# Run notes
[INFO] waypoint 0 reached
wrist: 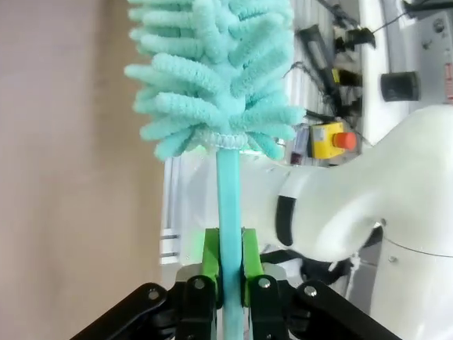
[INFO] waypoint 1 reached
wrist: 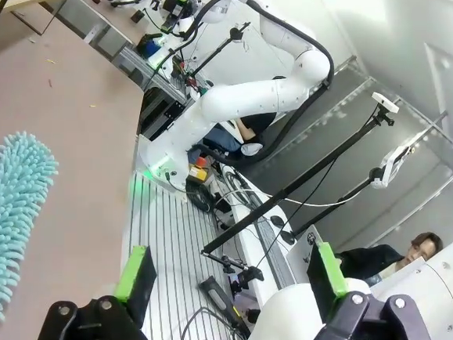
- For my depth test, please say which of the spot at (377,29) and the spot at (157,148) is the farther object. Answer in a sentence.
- I'd go with the spot at (377,29).
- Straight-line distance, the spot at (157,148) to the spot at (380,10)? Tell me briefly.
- About 2.470 meters, straight-line.
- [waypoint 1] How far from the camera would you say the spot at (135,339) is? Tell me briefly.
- Close to 0.075 meters.
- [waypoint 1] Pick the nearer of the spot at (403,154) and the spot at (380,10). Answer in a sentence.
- The closer one is the spot at (403,154).
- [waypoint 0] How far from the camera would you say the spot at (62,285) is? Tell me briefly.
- 0.212 meters.
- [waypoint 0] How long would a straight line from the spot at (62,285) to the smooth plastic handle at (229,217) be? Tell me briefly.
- About 0.194 meters, straight-line.
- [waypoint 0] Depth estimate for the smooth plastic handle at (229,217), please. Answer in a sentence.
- I'd say 0.122 meters.
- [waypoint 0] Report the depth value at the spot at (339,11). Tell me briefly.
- Roughly 0.551 meters from the viewpoint.
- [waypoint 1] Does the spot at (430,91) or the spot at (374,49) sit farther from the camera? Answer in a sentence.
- That's the spot at (374,49).
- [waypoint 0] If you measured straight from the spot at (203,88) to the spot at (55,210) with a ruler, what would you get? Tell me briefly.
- Estimated: 0.185 meters.
